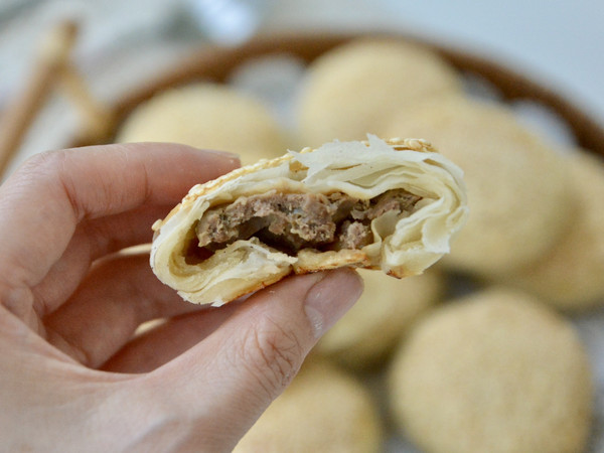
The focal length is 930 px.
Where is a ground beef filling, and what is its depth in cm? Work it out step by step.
Location: (300, 219)
Edges: (195, 228), (411, 209)
Apparent size = sqrt((411 - 195)^2 + (228 - 209)^2) = 217 px
True size ≈ 5.0 cm
Depth = focal length * true size / apparent size = 930 * 5.0 / 217 = 21.4 cm
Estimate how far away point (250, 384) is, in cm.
19.5
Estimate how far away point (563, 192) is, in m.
0.313
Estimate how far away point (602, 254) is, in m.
0.317
